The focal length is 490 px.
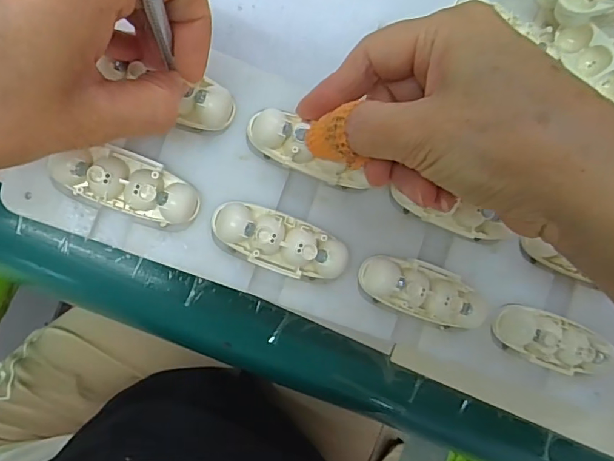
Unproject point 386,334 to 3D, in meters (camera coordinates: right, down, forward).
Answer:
(0.038, 0.050, 0.238)

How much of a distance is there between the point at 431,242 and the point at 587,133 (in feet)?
0.368

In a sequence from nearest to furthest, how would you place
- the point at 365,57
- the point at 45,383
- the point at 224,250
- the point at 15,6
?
the point at 15,6, the point at 365,57, the point at 224,250, the point at 45,383

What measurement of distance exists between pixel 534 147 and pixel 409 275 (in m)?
0.100

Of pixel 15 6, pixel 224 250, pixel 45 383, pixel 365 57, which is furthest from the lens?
pixel 45 383

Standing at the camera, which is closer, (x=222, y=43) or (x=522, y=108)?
(x=522, y=108)

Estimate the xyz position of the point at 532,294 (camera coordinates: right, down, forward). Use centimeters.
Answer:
(11.4, 3.2, 25.5)

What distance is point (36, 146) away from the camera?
14.0 cm

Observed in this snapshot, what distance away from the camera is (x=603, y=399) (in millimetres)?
273

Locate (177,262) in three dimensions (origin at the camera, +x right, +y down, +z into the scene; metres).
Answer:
(-0.058, 0.015, 0.217)

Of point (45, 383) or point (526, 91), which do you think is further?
point (45, 383)

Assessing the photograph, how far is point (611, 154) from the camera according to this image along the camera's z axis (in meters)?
0.139

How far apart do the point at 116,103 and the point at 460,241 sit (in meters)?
0.175

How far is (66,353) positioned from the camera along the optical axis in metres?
0.366

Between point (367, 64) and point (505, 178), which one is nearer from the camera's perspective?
point (505, 178)

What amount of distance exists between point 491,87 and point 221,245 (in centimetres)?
12.9

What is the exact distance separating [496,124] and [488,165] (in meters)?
0.013

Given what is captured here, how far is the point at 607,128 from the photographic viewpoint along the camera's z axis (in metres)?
0.142

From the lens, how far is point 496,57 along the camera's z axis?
154 millimetres

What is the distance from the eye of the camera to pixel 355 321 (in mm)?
236

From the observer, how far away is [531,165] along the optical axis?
0.475 feet

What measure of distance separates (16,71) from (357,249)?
160 millimetres

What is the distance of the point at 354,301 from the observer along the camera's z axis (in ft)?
0.774
